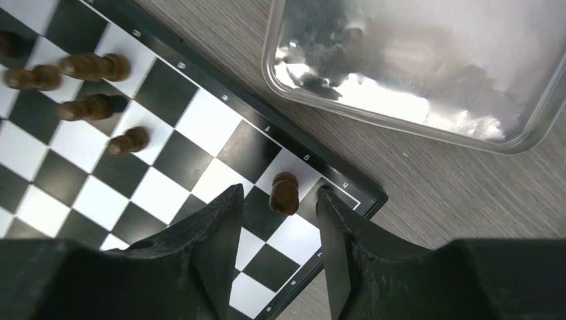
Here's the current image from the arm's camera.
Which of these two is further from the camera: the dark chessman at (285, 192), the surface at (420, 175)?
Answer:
The farther one is the surface at (420, 175).
